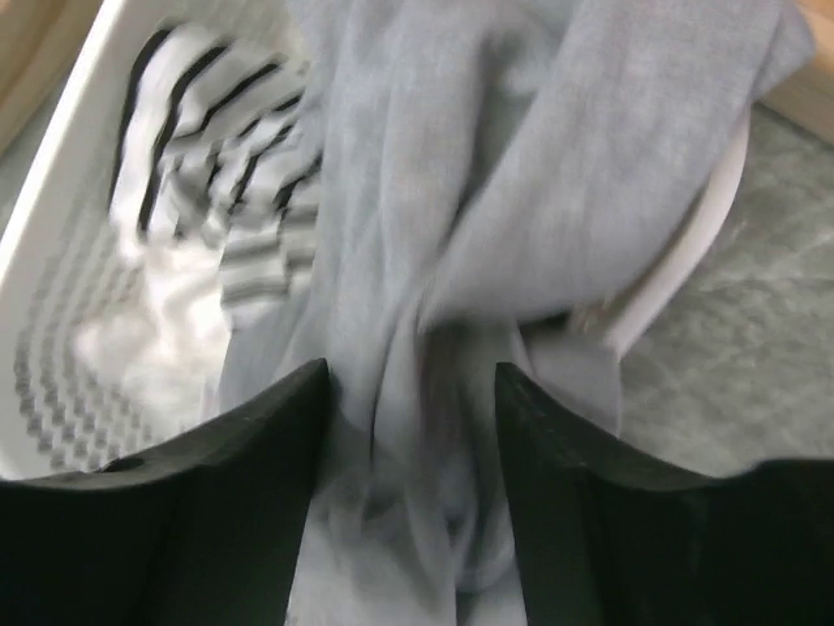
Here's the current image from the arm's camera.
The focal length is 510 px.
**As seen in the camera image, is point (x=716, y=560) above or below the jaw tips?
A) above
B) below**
B)

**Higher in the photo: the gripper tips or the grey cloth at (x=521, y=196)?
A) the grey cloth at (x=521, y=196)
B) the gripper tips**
A)

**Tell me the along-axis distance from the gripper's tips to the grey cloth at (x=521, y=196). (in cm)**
1.4 cm

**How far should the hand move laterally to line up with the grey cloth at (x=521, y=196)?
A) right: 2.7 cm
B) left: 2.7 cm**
A)

